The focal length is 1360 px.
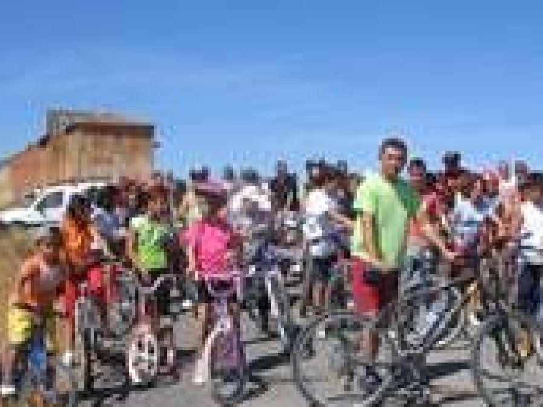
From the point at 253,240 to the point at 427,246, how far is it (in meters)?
2.54

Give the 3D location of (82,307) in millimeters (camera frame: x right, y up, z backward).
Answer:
(-1951, -1070, -14067)

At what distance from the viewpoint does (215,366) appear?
12.7 meters

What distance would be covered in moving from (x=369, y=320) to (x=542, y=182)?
13.8 ft

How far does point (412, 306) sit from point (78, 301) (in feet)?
14.9

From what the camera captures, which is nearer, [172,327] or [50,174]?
[172,327]

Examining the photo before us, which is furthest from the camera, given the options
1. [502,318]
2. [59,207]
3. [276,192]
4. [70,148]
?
[70,148]

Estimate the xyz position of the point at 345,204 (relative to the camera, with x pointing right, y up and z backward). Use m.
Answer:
(0.89, -0.01, -16.48)

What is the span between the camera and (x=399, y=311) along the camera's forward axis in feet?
35.6

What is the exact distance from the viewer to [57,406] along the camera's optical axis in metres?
12.9

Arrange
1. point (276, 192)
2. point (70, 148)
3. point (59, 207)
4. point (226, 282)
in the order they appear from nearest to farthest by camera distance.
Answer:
point (226, 282) < point (276, 192) < point (59, 207) < point (70, 148)

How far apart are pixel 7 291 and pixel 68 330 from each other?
1675 cm

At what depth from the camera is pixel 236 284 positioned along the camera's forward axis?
12731 mm

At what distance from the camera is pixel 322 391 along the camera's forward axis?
11.3m

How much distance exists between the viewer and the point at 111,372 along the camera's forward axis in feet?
48.6

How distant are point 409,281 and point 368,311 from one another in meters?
2.86

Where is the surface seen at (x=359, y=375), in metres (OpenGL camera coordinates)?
(0.72, -1.39, -11.02)

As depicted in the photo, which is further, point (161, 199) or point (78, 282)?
point (161, 199)

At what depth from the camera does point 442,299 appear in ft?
35.3

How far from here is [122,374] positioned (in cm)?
1471

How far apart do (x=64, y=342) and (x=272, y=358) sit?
7.31ft

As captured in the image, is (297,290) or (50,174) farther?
(50,174)

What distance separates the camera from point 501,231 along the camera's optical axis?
14359 millimetres
